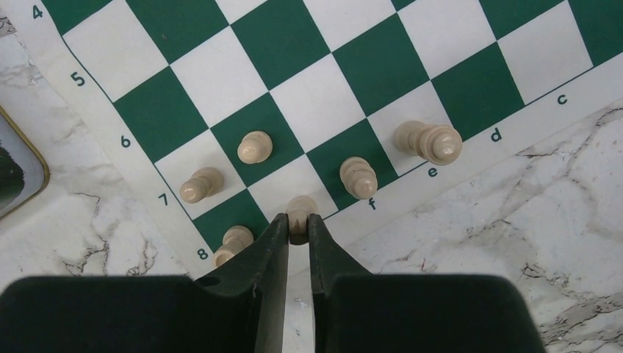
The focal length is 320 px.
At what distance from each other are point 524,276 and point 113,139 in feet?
0.80

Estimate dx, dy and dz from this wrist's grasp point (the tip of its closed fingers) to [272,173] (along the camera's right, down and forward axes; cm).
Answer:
(-1.5, -2.2, 2.3)

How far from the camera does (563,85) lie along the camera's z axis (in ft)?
0.53

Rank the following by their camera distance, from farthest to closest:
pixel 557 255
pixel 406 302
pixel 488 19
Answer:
pixel 557 255, pixel 488 19, pixel 406 302

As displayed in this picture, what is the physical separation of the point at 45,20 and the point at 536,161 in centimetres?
26.4

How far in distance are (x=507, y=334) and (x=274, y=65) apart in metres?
0.15

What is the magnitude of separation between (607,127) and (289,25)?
0.571 ft

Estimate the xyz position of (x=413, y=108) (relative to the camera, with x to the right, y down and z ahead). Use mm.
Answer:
(51, -37, 165)

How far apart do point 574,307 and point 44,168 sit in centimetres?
31.4

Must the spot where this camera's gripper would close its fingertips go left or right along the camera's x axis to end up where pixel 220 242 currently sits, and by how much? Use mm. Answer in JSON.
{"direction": "left", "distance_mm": 46}

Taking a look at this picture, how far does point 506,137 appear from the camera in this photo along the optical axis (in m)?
0.17

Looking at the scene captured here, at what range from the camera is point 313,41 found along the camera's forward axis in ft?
0.52

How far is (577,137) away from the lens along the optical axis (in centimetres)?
16.8

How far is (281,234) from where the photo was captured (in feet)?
0.38

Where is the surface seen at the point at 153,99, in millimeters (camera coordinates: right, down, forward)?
(-83, -42, 164)

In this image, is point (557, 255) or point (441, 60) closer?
point (441, 60)

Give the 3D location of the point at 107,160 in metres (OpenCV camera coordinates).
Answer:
(-0.113, -0.011, 0.172)

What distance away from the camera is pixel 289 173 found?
17.2cm

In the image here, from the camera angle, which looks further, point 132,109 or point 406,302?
point 132,109

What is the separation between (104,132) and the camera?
6.62 inches

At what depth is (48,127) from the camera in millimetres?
169

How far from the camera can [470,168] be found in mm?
171

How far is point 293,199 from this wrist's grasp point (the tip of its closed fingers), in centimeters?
2.6

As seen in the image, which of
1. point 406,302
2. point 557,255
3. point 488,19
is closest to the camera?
point 406,302

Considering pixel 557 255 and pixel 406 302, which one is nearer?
pixel 406 302

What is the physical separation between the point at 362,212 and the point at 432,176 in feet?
0.14

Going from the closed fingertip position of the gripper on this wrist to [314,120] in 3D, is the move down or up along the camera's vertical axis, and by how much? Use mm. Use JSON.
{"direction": "up", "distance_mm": 50}
